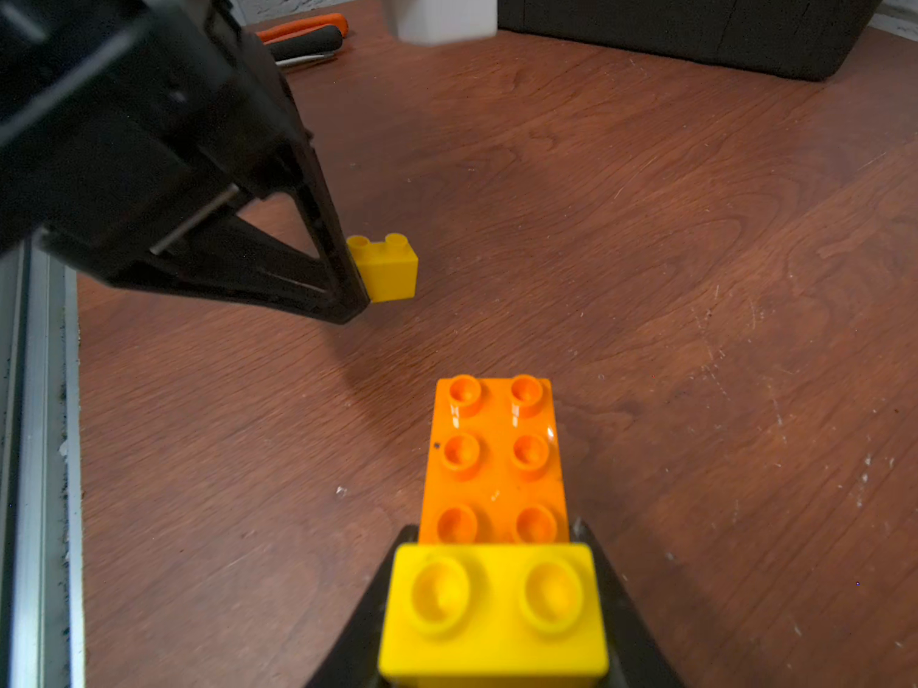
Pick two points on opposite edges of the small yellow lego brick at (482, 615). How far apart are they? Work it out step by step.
Actual size: about 3.2 cm
Edges: (385, 615), (601, 615)
Size in pixels = 601 - 385 = 216 px
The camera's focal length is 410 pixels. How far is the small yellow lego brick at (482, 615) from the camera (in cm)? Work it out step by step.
Distance = focal length * actual size / size in pixels = 410 * 3.2 / 216 = 6.1 cm
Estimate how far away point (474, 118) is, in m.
0.301
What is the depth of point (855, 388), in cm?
17.4
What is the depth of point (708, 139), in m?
0.283
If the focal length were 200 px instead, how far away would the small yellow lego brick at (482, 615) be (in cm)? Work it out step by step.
Distance = focal length * actual size / size in pixels = 200 * 3.2 / 216 = 3.0 cm
